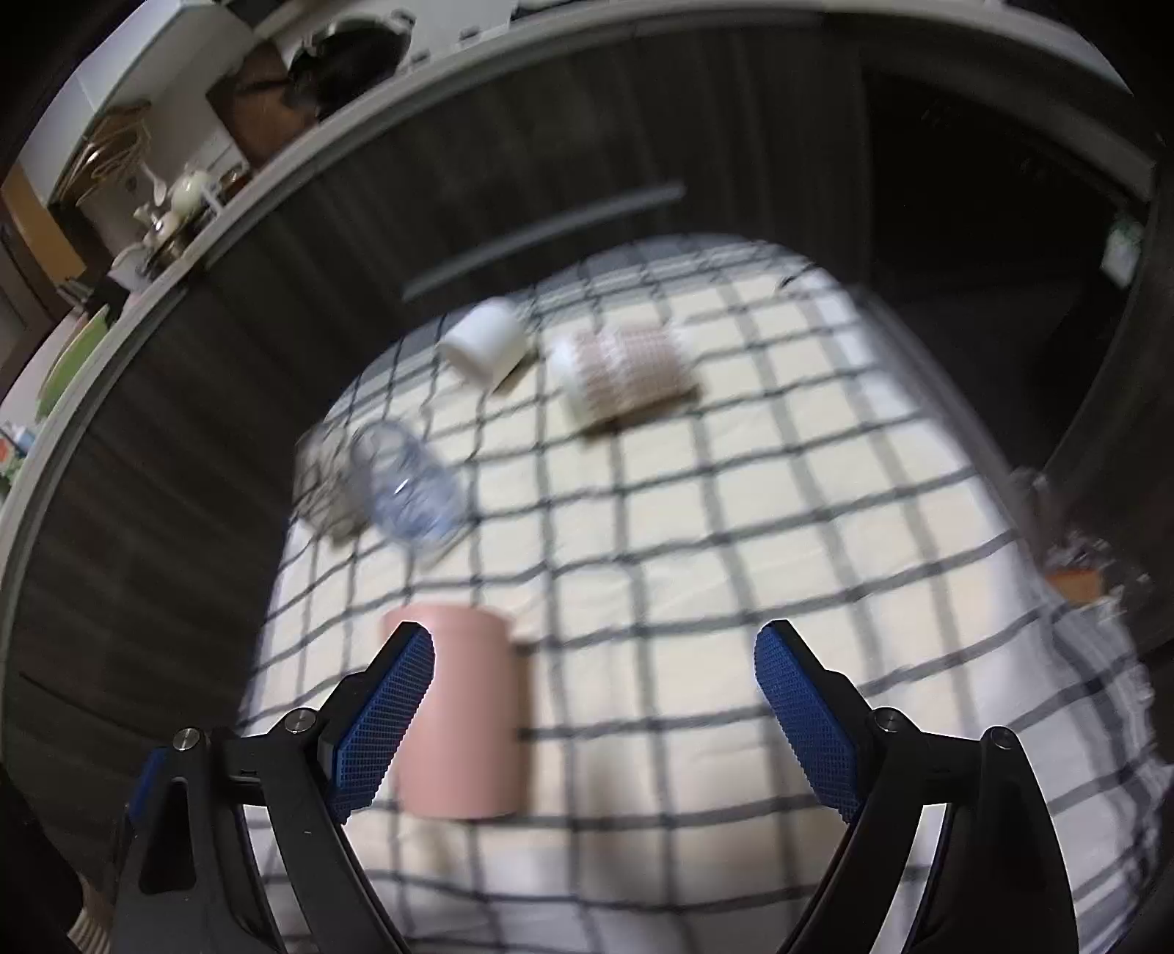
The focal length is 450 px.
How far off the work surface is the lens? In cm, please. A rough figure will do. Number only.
24
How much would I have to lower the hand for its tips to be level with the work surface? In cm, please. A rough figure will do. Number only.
12
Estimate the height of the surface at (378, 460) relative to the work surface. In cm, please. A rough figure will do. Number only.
5
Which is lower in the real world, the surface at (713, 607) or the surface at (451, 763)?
surface at (713, 607)
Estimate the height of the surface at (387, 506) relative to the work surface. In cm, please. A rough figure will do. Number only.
4
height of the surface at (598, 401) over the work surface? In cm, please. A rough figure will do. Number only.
4
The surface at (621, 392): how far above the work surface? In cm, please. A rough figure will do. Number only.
3
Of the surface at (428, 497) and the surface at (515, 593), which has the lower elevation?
surface at (515, 593)
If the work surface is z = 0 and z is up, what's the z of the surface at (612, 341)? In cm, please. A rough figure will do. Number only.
6
